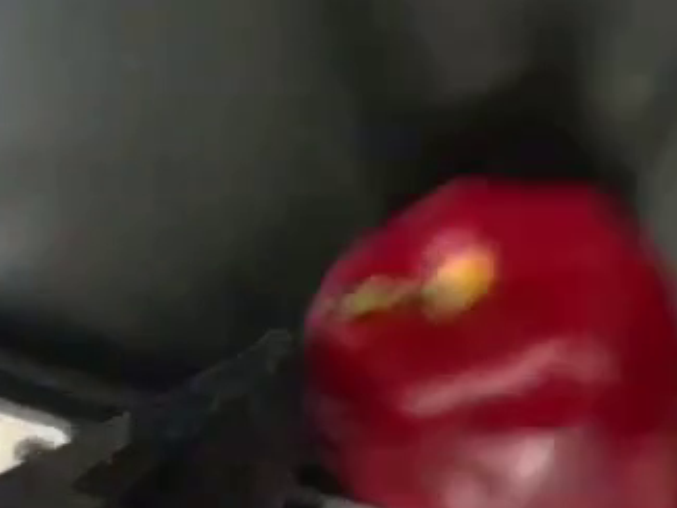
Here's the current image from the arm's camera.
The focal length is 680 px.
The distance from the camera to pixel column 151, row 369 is 8.1 in.
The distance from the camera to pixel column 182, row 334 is 7.7 in.
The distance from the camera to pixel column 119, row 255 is 7.2 in.
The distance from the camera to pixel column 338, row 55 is 5.5 in.
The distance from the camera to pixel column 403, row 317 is 4.4 in.
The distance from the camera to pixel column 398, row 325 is 4.4 in.
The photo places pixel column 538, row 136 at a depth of 5.5 in.
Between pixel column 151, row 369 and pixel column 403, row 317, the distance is 4.5 in.
